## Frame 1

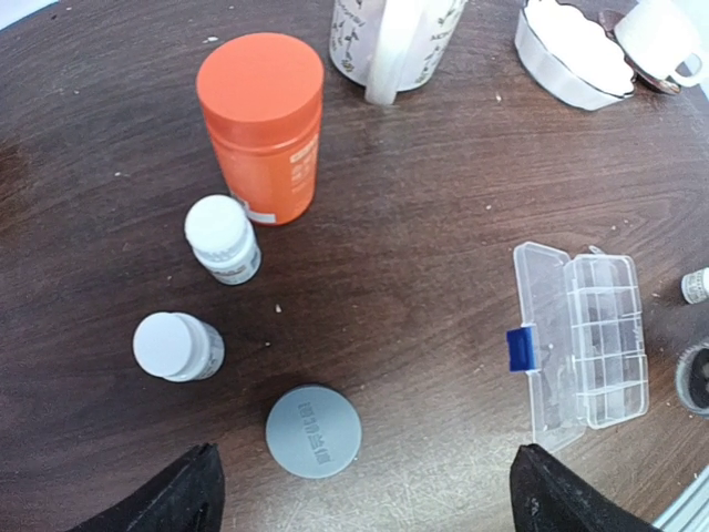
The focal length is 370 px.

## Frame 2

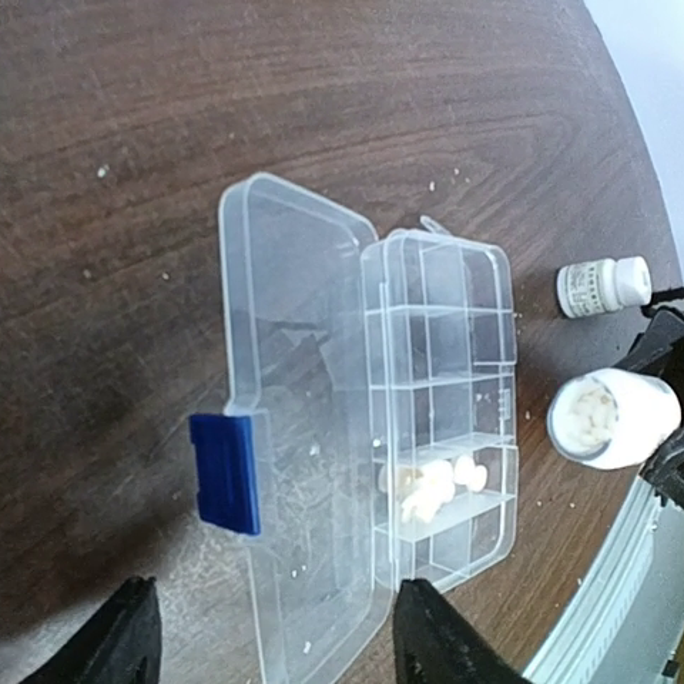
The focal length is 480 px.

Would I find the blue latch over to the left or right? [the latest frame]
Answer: left
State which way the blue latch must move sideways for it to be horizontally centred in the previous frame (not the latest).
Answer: left
